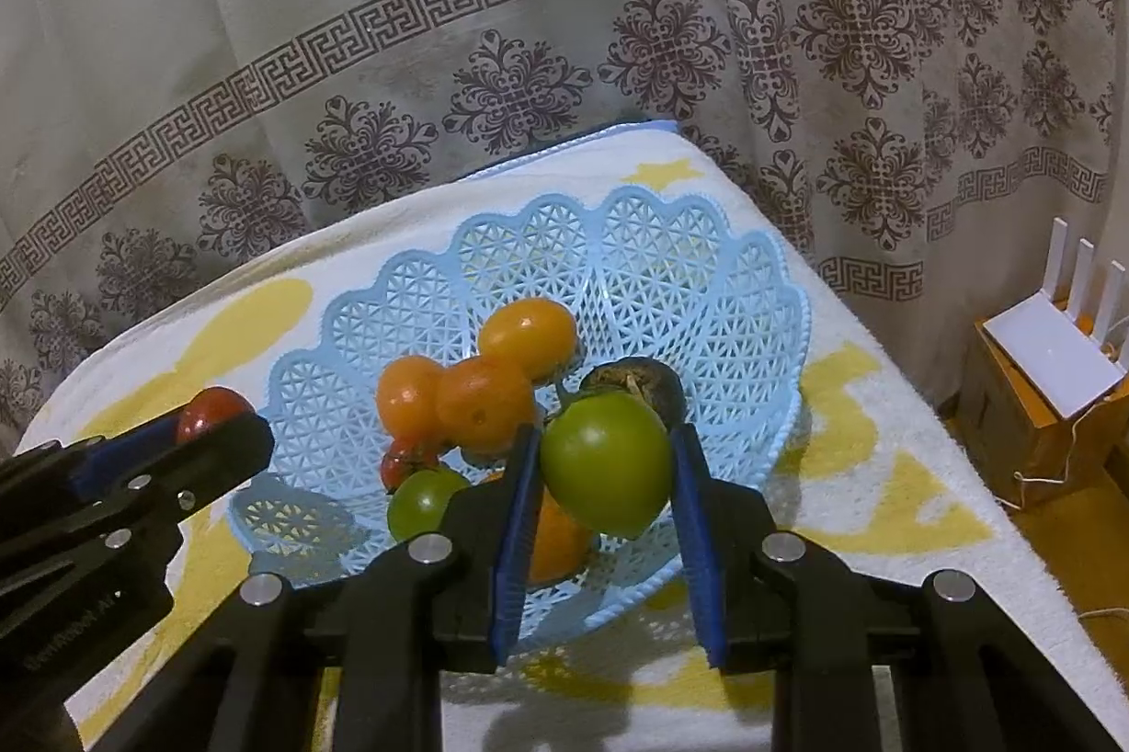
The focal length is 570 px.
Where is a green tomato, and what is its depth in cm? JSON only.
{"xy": [605, 455], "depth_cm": 10.6}
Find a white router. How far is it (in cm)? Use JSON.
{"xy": [1065, 359], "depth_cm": 62.5}
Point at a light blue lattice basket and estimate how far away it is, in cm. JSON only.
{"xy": [651, 277], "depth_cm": 24.9}
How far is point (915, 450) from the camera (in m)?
0.16
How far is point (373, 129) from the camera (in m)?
0.49
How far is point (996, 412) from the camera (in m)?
0.72
